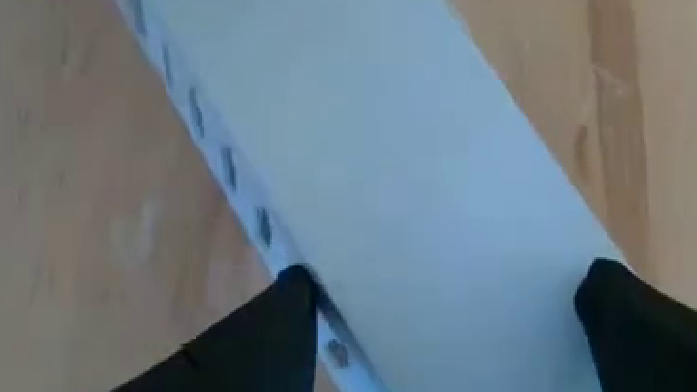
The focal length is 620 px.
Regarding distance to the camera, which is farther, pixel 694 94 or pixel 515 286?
pixel 694 94

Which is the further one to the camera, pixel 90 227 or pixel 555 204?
pixel 90 227

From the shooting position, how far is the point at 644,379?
0.272 feet

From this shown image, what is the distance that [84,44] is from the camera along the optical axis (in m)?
0.137

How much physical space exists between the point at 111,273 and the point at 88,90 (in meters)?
0.039

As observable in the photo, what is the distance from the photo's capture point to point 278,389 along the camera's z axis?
0.074 m

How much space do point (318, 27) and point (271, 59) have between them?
0.43 inches

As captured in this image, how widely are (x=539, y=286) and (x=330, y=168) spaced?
0.130ft

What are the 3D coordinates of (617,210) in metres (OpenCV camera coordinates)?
(0.065, 0.003, 0.143)

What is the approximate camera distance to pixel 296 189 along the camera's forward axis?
102 millimetres

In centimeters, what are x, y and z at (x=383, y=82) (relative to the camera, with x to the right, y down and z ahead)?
(0.6, -2.0, 10.9)

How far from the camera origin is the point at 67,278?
12.3 centimetres

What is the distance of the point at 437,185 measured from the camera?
4.08 inches

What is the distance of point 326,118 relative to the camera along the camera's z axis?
10.6 centimetres

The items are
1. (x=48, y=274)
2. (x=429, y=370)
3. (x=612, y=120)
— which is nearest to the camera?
(x=429, y=370)

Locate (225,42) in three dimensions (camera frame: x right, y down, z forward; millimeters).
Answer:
(-21, -27, 110)

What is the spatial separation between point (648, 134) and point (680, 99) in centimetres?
1.5

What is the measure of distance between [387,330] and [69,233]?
69 mm

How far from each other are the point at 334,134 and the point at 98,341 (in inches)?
2.38

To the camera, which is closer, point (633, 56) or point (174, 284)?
point (174, 284)

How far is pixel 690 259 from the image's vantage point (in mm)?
142

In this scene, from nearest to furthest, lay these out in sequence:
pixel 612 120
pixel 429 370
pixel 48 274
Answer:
pixel 429 370 → pixel 48 274 → pixel 612 120

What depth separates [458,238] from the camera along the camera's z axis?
0.101 m
